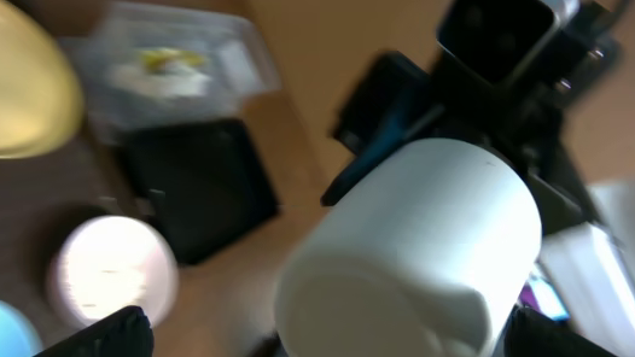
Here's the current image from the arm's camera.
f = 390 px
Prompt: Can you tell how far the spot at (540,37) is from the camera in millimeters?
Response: 157 millimeters

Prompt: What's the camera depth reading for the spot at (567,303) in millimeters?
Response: 342 millimeters

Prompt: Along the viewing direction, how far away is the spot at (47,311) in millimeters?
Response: 364 millimeters

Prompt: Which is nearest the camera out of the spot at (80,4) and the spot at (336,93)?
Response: The spot at (80,4)

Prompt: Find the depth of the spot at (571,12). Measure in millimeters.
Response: 152 millimeters

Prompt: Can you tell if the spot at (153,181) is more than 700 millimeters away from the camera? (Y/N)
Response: N

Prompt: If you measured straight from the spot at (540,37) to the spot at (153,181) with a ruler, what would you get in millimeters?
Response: 486 millimeters

